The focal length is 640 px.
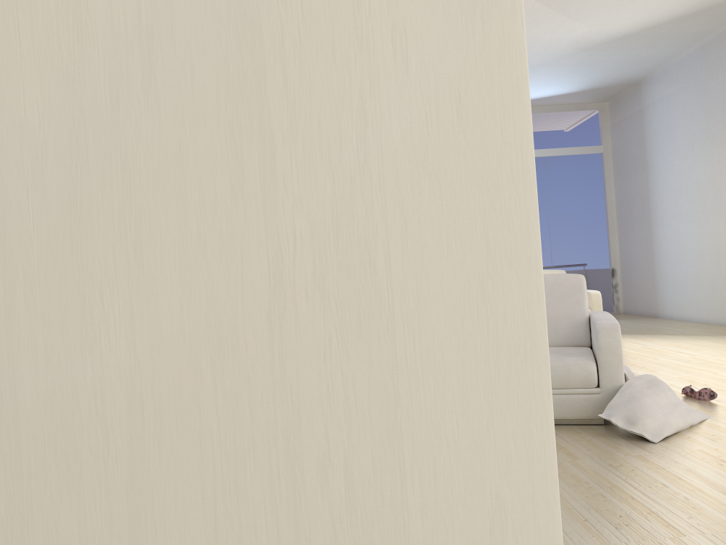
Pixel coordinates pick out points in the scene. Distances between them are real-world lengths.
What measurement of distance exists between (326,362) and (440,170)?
0.23 meters

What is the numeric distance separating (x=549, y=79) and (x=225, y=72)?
944cm

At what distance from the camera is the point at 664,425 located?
3.28 m

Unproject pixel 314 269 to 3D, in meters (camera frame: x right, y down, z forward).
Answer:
(-0.05, 0.00, 0.66)

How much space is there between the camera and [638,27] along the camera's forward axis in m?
7.44

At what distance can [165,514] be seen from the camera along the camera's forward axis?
0.65 meters

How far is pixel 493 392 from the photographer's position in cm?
67

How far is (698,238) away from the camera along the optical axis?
846 cm

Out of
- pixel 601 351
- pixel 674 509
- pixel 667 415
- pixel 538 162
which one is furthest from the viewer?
pixel 538 162

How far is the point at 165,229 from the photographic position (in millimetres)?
654

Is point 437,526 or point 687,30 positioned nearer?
point 437,526

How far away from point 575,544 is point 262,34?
2004mm

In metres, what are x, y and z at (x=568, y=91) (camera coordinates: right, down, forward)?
(3.19, -2.81, 9.98)

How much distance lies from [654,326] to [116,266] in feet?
29.1

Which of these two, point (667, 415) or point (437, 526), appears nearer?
point (437, 526)

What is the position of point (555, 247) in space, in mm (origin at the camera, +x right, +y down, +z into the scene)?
(3257, -415, 10833)

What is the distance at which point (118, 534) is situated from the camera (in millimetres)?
649

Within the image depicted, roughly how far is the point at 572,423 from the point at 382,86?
338 cm

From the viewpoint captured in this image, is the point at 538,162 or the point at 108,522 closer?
the point at 108,522

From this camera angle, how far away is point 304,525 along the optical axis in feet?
2.16

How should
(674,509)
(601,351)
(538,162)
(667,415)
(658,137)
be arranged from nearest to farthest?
(674,509) < (667,415) < (601,351) < (658,137) < (538,162)

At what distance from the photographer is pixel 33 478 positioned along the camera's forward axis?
2.12 feet

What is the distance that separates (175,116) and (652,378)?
11.7ft
